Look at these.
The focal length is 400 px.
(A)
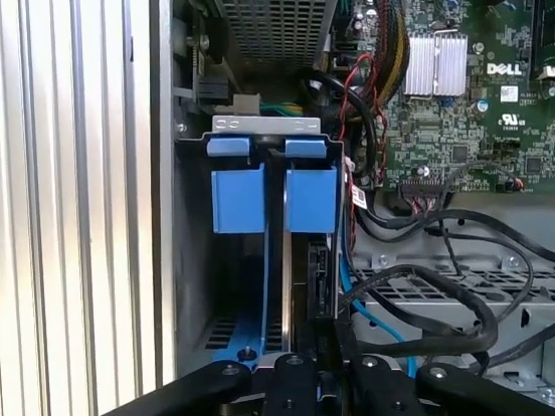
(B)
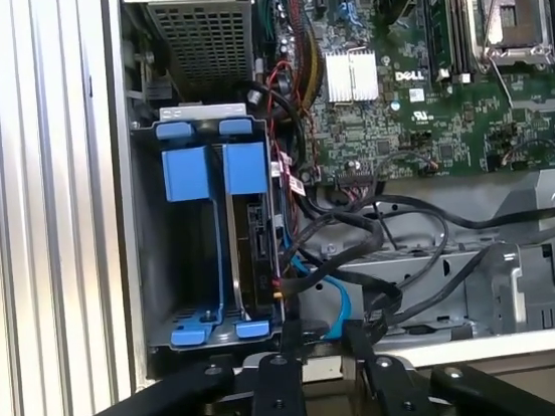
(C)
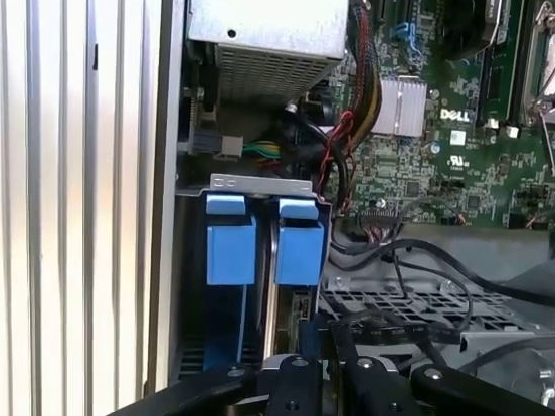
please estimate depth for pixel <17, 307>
12.1 in.
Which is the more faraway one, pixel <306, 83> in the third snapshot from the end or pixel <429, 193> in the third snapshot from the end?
Pixel <429, 193> in the third snapshot from the end.
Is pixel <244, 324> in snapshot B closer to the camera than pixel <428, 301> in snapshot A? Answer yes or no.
Yes.
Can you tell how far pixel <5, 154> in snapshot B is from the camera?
13.8 in.
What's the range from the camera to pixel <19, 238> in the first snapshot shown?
12.7 in.
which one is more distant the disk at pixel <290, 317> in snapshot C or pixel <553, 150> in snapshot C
Pixel <553, 150> in snapshot C.
